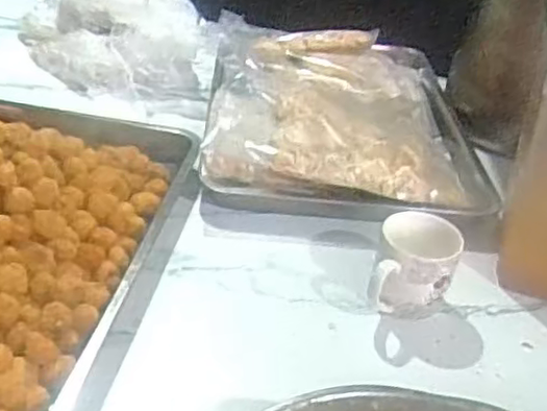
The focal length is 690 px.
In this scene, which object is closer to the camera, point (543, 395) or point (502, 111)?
point (543, 395)

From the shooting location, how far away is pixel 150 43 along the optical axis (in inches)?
43.28

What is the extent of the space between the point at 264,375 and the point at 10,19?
95.3cm

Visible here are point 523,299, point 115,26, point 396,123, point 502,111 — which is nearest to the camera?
point 523,299

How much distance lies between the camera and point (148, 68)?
1.082 m

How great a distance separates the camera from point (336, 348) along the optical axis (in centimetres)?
69.7

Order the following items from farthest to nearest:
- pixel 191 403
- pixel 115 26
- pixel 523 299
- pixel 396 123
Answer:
pixel 115 26
pixel 396 123
pixel 523 299
pixel 191 403

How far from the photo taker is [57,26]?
1.227 metres

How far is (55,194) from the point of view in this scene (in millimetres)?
734

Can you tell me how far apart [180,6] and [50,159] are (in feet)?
1.410

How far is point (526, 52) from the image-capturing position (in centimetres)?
93.5

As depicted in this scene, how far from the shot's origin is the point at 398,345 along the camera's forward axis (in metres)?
0.693

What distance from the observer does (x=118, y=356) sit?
2.131 feet

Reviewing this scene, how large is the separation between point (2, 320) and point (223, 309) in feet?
0.733

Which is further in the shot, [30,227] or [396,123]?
[396,123]

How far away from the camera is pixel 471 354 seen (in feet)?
2.288

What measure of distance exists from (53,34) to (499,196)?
811 millimetres

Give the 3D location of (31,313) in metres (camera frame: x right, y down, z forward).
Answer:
(-0.216, 0.096, 0.619)

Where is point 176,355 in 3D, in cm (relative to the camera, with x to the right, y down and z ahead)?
(-9.4, 14.5, 66.6)

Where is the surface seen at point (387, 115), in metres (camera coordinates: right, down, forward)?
(0.151, -0.120, 0.909)

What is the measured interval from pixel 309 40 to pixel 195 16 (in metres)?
0.191

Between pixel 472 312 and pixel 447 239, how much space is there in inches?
3.90

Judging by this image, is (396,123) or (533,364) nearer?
(533,364)
